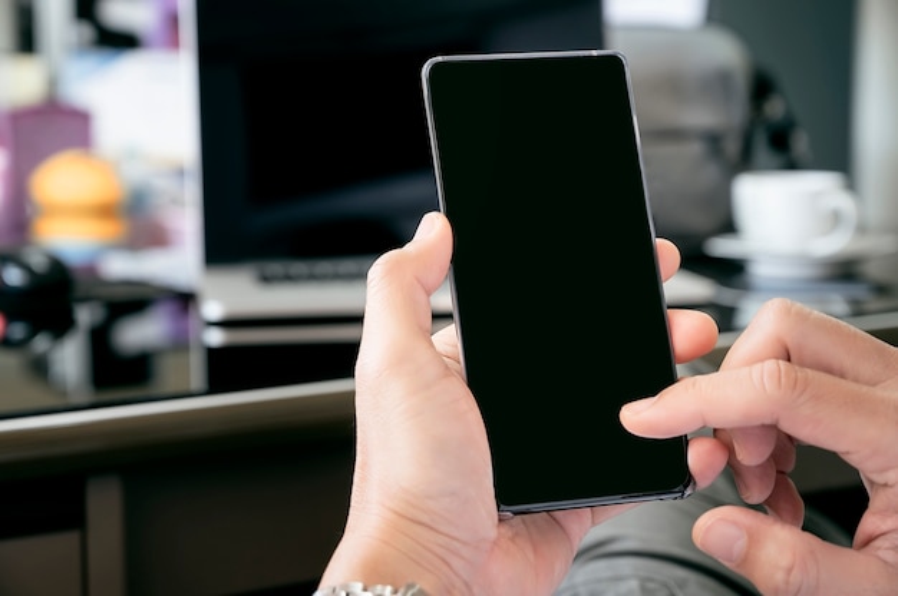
Relative to the camera, the cup handle located at x=841, y=225 sits at a depth of 111 cm.
Relative to the camera, pixel x=585, y=444 sits at a depth of 74 cm.
Relative to the camera, pixel x=367, y=423 sits at a depth of 74 cm.
